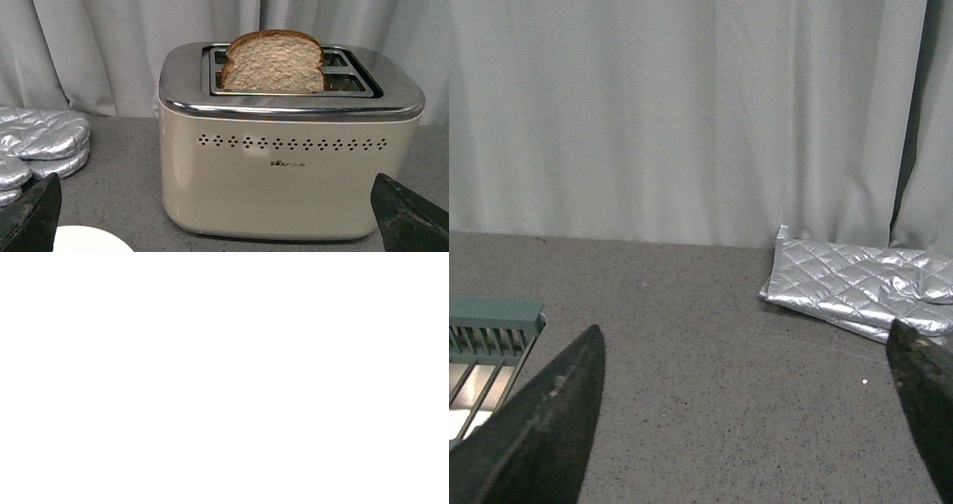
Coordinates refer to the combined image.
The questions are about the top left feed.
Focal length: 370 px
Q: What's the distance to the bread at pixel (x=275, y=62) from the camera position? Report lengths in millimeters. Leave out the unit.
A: 342
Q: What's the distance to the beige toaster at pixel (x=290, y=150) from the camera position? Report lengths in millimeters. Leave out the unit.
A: 337
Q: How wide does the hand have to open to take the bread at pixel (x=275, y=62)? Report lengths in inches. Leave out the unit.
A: 2.3
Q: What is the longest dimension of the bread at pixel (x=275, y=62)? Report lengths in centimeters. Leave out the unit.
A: 8.9
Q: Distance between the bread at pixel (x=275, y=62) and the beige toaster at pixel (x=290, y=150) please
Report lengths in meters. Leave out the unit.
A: 0.082
